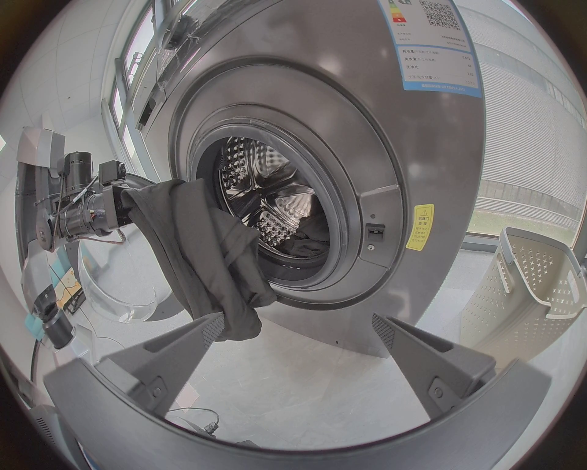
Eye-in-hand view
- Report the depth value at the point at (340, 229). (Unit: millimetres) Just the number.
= 187
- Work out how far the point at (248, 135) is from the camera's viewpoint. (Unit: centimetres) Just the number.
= 16.2
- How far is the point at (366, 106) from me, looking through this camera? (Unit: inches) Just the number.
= 3.8
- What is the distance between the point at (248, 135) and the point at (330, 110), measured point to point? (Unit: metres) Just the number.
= 0.097
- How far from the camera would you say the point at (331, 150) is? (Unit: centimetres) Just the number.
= 13.9
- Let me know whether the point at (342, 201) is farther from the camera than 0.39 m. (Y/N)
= N
